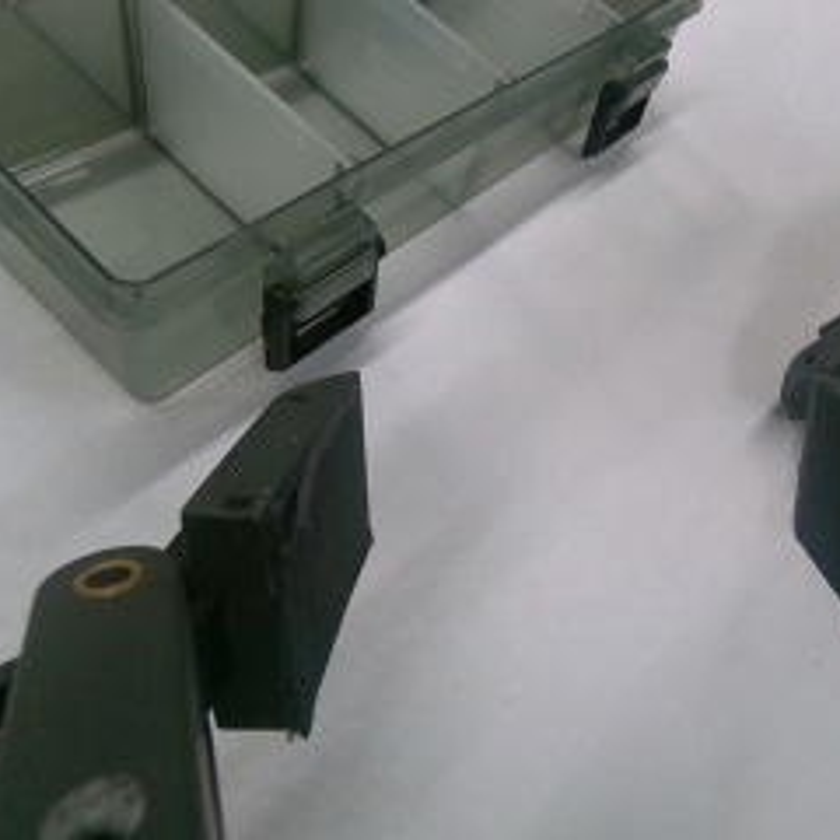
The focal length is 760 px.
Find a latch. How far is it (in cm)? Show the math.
Position in the image: (323, 271)
Endpoints: (263, 321), (383, 242)
Size in the image = √((383 − 263)² + (321 − 242)²) = 144 px
True size ≈ 2.8 cm
Distance from the camera = focal length × true size / size in the image = 760 × 2.8 / 144 = 14.8 cm
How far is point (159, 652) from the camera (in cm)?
6.0
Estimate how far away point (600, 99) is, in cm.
21.0
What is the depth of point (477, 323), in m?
0.187
